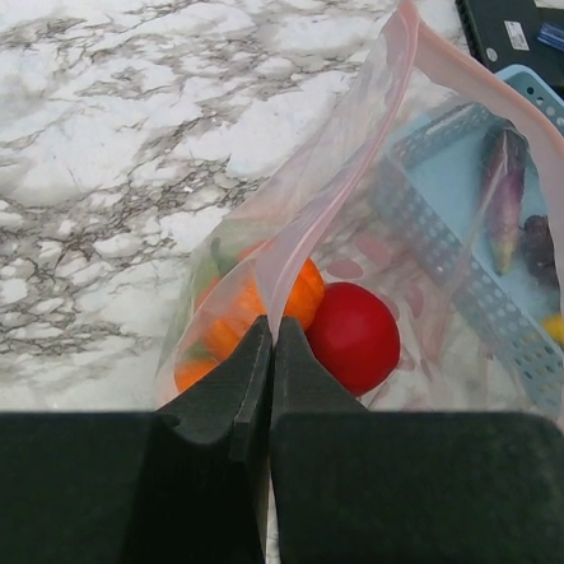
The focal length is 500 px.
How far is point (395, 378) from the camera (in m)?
0.44
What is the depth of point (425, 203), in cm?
43.6
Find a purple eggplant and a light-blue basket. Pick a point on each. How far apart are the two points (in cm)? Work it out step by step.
Purple eggplant: at (504, 181), depth ≈ 52.7 cm
Light-blue basket: at (422, 204), depth ≈ 44.1 cm
Gap in the image plane ≈ 11.5 cm
Depth gap = 52.7 - 44.1 = 8.6 cm
Distance = √(gap in the image plane² + depth gap²) = √(11.5² + 8.6²) = 14.4 cm
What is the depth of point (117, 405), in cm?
38.8
